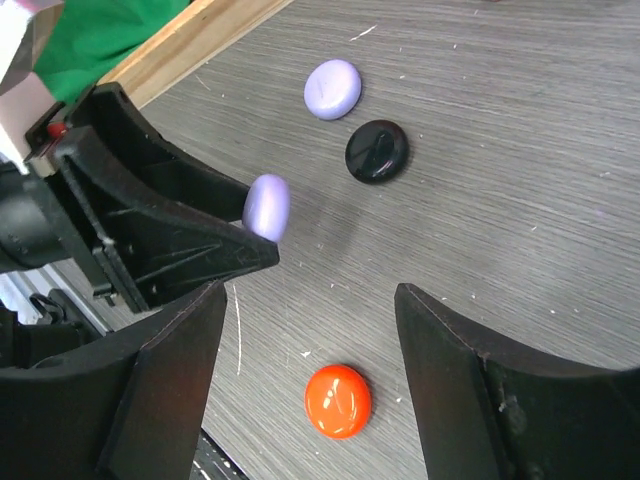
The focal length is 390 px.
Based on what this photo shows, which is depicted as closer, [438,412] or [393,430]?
[438,412]

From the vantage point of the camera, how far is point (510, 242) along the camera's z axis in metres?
0.247

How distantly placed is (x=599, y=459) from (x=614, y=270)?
0.703 feet

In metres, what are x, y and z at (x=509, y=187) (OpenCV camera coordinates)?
(0.126, -0.037, 0.252)

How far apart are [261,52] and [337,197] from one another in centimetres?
18.4

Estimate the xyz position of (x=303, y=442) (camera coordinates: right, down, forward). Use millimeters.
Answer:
(-8, 150, 296)

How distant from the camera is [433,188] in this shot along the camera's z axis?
0.911ft

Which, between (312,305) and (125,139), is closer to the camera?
(125,139)

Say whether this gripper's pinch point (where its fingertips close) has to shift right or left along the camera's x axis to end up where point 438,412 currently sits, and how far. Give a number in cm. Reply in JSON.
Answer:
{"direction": "right", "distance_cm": 3.4}

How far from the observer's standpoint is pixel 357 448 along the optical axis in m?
0.275

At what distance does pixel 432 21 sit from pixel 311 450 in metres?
0.339

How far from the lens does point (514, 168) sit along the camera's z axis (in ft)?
0.828

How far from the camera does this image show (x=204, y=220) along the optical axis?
0.677 feet

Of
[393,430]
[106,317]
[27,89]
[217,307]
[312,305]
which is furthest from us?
[106,317]

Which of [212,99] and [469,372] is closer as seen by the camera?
[469,372]

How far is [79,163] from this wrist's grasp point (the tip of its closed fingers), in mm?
108

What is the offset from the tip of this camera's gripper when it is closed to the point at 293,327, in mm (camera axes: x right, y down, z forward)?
(-15, 49, 168)

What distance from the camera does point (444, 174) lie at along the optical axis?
0.276 metres

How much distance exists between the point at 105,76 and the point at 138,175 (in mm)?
281

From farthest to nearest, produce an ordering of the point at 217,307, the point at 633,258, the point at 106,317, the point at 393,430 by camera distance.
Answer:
the point at 106,317 → the point at 393,430 → the point at 633,258 → the point at 217,307

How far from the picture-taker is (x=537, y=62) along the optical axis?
255mm

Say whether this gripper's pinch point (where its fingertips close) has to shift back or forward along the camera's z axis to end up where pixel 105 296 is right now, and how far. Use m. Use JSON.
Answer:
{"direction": "forward", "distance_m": 0.059}

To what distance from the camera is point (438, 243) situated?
10.62 inches

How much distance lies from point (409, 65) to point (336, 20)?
0.305 feet

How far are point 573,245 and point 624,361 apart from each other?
0.067 metres

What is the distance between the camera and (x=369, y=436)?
271 mm

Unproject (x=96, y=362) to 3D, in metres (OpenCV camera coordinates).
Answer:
(-0.041, 0.022, 0.073)
